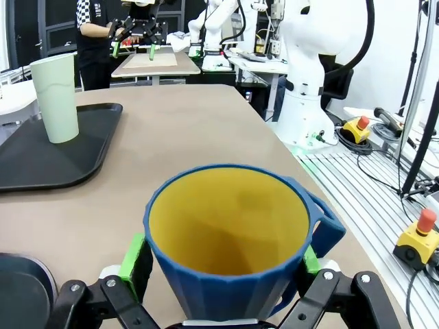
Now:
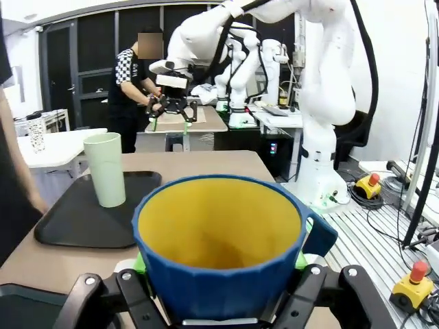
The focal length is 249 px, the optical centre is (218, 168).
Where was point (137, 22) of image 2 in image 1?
out of view
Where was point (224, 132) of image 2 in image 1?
[197, 75]
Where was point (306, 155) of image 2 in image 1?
[292, 88]
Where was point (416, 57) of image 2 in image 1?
[401, 16]
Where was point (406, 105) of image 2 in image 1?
[388, 62]
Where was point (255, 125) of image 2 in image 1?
[230, 69]
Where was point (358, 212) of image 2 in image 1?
[346, 156]
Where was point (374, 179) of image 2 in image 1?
[363, 123]
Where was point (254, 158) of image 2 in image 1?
[232, 91]
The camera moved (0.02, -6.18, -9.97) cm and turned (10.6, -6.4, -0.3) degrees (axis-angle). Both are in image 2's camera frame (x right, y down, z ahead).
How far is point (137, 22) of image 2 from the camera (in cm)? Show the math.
Same point in image 1: out of view, so can't triangulate
Depth ≈ 388.2 cm
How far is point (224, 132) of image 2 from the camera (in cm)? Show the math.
Same point in image 1: (197, 75)
Lens distortion: too large to triangulate
Depth ≈ 181.9 cm
